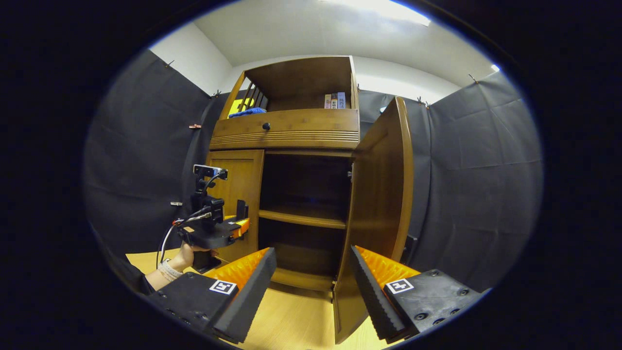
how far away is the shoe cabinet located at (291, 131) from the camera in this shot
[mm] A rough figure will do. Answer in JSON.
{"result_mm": 462}

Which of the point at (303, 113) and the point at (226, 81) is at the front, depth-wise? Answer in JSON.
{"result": "point at (303, 113)"}

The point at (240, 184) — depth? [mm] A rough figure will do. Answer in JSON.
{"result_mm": 481}

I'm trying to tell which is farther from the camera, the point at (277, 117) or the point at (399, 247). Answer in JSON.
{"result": "point at (277, 117)"}

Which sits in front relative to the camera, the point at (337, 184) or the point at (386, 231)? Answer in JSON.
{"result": "point at (386, 231)"}

